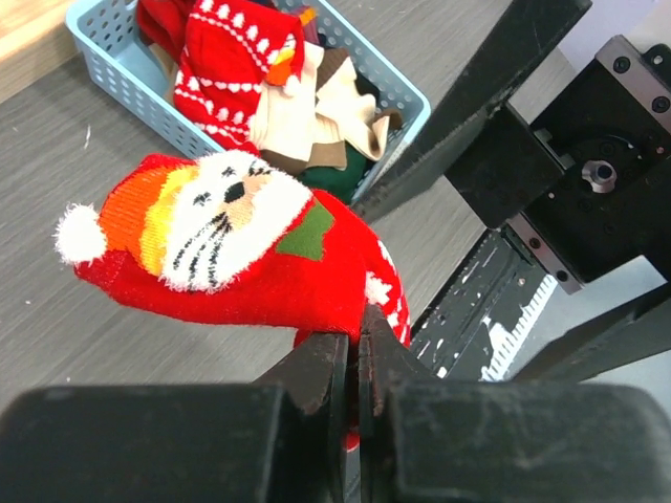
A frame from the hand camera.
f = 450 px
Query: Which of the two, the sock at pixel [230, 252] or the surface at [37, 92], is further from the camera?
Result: the surface at [37, 92]
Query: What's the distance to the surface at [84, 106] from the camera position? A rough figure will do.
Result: 0.44 meters
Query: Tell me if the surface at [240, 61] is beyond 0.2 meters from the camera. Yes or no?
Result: yes
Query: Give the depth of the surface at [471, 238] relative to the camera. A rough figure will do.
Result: 0.59 meters
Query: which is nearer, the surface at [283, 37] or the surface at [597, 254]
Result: the surface at [597, 254]
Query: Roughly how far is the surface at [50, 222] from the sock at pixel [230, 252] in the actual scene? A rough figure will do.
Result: 0.37 meters
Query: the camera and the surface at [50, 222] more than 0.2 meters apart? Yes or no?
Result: yes
